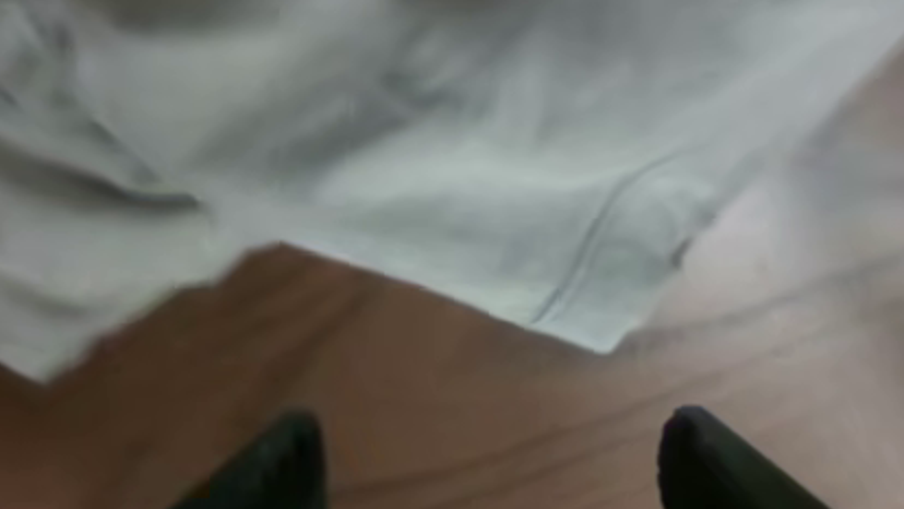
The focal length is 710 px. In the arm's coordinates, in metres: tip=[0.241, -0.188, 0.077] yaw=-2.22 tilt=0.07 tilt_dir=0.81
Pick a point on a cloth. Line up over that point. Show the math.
Cloth: pixel (468, 103)
Where the gripper would land: (514, 182)
Gap right in the picture ≈ -0.010 m
Gap up in the picture ≈ 0.020 m
Picture right, in the arm's axes = (cos(yaw), sin(yaw)) = (cos(-2.22), sin(-2.22)) = (-0.605, -0.797)
Picture up, in the arm's axes = (-sin(yaw), cos(yaw)) = (0.797, -0.605)
Move = gap right × picture right + gap up × picture up = -0.010 × (-0.605, -0.797) + 0.020 × (0.797, -0.605) = (0.022, -0.004) m
Target = tip + move = (0.241, -0.188) + (0.022, -0.004) = (0.263, -0.192) m
Length of the move = √(0.022² + (-0.004)²) = 0.022 m
Already lined up (within 0.02 m)? 0.022 ≥ 0.02, so no
